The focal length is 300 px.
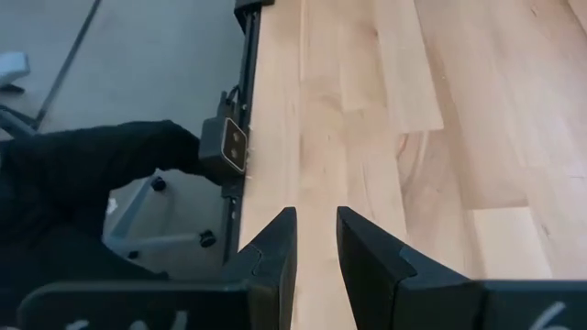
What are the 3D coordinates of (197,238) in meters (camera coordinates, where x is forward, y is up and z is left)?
(1.173, -0.285, 0.371)

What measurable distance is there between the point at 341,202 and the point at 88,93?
208.6 centimetres

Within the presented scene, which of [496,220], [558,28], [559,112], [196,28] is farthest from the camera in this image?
[196,28]

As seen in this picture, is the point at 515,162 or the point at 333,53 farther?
the point at 333,53

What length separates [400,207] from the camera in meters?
0.252

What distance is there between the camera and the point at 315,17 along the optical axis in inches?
15.07

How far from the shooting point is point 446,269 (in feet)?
0.205

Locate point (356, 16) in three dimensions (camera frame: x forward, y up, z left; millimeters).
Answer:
(365, 186, -80)

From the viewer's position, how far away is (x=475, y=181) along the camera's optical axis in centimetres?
24.5

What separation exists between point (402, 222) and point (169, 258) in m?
1.131

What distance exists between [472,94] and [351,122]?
115 mm

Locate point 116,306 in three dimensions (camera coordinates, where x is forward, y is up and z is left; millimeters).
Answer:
(33, -16, 20)

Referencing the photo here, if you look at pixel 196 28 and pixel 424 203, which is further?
pixel 196 28

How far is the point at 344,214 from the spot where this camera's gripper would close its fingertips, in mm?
12

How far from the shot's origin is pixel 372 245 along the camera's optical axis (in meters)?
0.074

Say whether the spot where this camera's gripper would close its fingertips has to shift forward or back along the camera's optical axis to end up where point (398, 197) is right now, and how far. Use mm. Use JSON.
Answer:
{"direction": "forward", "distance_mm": 147}

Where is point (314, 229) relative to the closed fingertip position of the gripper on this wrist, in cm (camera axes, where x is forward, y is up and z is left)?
(15.4, -3.7, -0.9)

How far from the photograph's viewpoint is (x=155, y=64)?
70.03 inches

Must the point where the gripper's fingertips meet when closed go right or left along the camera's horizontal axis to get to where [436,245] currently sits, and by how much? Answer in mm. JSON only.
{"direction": "right", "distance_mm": 103}

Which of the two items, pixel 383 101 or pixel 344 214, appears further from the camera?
pixel 383 101

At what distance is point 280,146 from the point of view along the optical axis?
0.311 metres

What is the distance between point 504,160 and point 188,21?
2.062 meters

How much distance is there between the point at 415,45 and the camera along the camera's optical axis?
322 millimetres

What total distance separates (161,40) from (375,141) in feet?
6.503

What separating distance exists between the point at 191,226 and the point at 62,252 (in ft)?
1.996

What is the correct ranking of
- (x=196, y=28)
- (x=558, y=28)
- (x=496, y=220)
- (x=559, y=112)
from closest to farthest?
(x=496, y=220) → (x=559, y=112) → (x=558, y=28) → (x=196, y=28)

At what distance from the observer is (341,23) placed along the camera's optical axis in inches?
14.41
